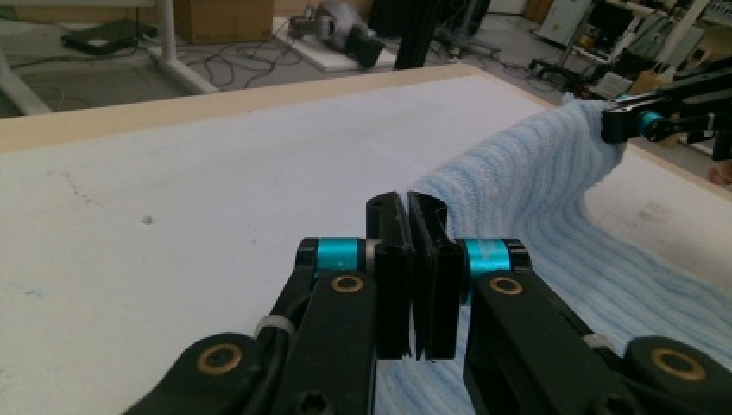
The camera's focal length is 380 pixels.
**how far away is the towel @ (x=555, y=197) from the camera in this shot
I need it in centimeters. Tell me briefly.**
Roughly 24.4 centimetres from the viewpoint.

**How far from the camera would you say the surface at (x=202, y=199) is, in centimeters? Answer in a sentence.**
I'd say 22.9 centimetres.

**Which object has the greater depth, the surface at (x=553, y=275) or the surface at (x=201, y=40)? Tell me briefly.**
The surface at (x=201, y=40).

**What depth would a depth sensor at the camera report for the surface at (x=2, y=175), in centimeters? Tell me briefly.**
Roughly 20.8 centimetres from the viewpoint.

